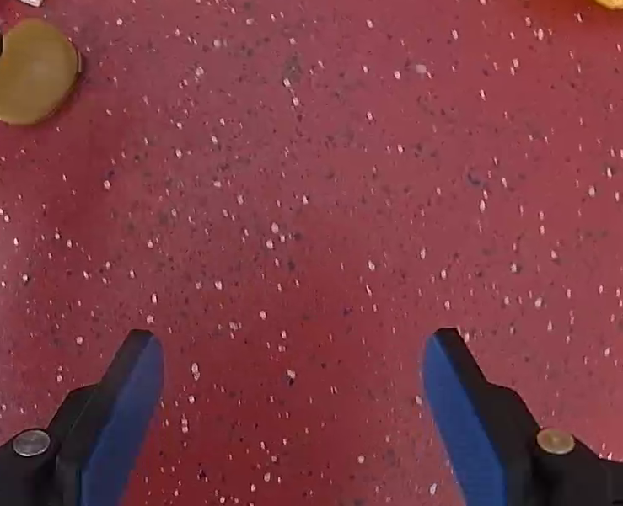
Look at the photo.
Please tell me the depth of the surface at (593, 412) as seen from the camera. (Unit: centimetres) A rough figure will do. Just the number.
22
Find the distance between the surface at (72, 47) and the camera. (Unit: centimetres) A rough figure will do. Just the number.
20
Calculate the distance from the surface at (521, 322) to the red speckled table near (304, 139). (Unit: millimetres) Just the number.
124
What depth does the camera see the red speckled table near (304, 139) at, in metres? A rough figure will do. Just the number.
0.21
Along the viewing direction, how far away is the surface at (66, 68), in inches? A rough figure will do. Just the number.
8
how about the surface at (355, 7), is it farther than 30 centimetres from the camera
no
